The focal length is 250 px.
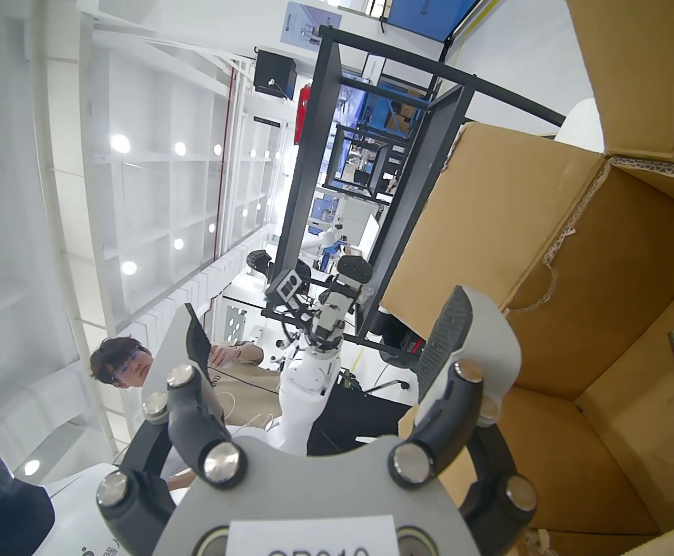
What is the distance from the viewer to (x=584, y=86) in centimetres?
99.7

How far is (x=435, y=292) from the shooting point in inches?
11.01

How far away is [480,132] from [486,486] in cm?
26.5

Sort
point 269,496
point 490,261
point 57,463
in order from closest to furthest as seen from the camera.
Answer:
1. point 269,496
2. point 490,261
3. point 57,463

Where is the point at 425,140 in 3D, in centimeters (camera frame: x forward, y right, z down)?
(72.4, 27.8, -40.9)

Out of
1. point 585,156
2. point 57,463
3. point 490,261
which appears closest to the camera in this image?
point 585,156

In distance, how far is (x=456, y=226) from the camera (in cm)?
25.0

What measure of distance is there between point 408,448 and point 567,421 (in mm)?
321

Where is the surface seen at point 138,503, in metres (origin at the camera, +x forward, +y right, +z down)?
(0.062, -0.049, 0.057)

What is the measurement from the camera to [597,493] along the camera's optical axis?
0.189 metres

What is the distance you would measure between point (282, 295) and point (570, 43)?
6.329ft

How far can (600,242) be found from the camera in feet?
0.652

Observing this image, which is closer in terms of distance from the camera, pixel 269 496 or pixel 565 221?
pixel 269 496

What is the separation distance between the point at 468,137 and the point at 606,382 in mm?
301

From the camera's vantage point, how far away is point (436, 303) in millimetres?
282

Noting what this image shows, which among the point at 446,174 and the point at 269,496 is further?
the point at 446,174

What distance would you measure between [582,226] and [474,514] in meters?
0.237

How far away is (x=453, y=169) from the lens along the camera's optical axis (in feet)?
0.796

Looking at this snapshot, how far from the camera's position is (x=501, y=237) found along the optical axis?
22.9 cm

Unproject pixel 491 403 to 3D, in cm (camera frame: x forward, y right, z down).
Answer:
(7.8, 5.0, 3.8)

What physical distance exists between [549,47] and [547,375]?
199.6 centimetres

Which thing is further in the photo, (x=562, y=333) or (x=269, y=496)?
(x=562, y=333)

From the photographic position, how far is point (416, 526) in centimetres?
5.7
